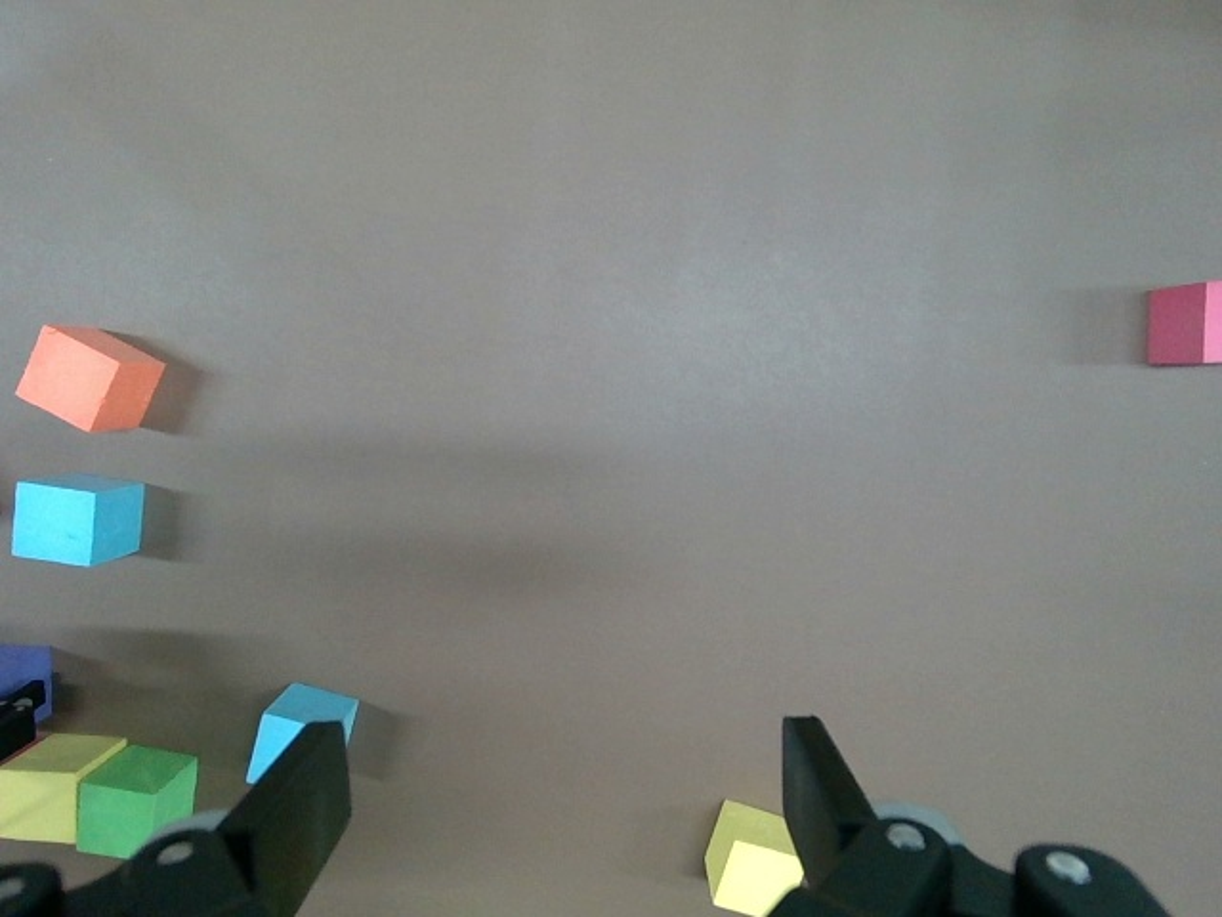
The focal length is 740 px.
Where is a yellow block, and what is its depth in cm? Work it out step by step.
Position in the image: (41, 782)
Opposite edges: (58, 841), (63, 736)
Apparent size = √((63 − 58)² + (841 − 736)²) = 105 px
Actual size ≈ 8.1 cm
Depth = focal length × actual size ÷ apparent size = 740 × 8.1 ÷ 105 = 57.1 cm
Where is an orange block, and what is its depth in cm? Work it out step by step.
Position in the image: (86, 377)
Opposite edges: (69, 420), (111, 335)
Apparent size = √((111 − 69)² + (420 − 335)²) = 95 px
Actual size ≈ 7.6 cm
Depth = focal length × actual size ÷ apparent size = 740 × 7.6 ÷ 95 = 59.2 cm
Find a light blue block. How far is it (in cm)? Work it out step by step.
Position in the image: (83, 520)
Opposite edges: (73, 563), (82, 474)
Apparent size = √((82 − 73)² + (563 − 474)²) = 89 px
Actual size ≈ 7.3 cm
Depth = focal length × actual size ÷ apparent size = 740 × 7.3 ÷ 89 = 60.7 cm
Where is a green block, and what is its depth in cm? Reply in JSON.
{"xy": [142, 791], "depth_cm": 58.6}
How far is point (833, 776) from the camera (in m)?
0.122
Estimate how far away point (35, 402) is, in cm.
55.0
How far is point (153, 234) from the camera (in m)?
0.594
